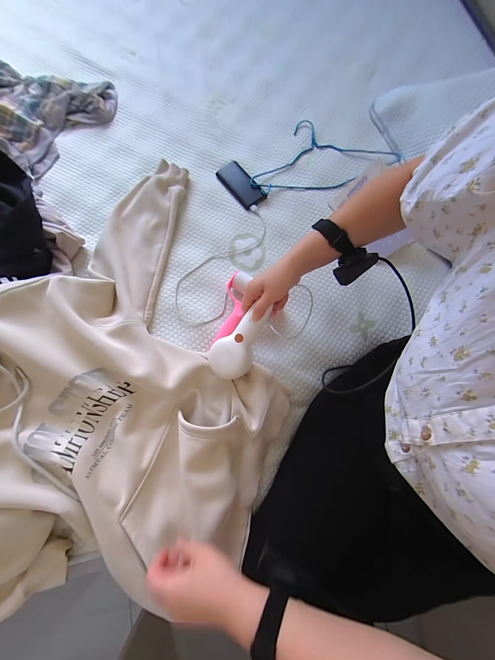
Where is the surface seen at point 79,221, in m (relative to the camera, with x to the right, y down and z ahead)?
(-0.430, -0.277, 0.623)

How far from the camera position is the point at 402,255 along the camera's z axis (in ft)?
1.937

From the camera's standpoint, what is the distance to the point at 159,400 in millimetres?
453

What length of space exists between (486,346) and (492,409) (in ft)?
0.170

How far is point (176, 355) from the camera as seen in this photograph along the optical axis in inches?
18.94

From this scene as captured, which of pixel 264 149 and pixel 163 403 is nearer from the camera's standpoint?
pixel 163 403

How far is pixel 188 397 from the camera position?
46.7 cm

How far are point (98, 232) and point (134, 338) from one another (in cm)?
34.7

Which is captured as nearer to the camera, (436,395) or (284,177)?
(436,395)

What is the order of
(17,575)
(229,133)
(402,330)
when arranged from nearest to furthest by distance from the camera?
1. (17,575)
2. (402,330)
3. (229,133)

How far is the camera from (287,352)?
1.745 ft

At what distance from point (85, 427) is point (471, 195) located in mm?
623

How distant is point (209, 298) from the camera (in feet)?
1.856

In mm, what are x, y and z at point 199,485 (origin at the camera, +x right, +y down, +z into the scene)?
(-78, 257, 401)

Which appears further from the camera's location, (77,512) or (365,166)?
(365,166)

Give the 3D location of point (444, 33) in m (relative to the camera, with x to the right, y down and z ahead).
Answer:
(0.551, -0.833, 0.683)

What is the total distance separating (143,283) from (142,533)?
0.470 meters

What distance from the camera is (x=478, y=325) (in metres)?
0.204

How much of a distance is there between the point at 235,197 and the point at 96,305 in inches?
17.02

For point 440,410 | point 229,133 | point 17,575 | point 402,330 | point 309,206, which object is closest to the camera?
point 440,410

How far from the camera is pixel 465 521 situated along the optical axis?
0.693 feet

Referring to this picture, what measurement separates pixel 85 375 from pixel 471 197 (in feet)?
1.880

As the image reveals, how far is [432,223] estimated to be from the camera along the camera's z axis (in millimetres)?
264
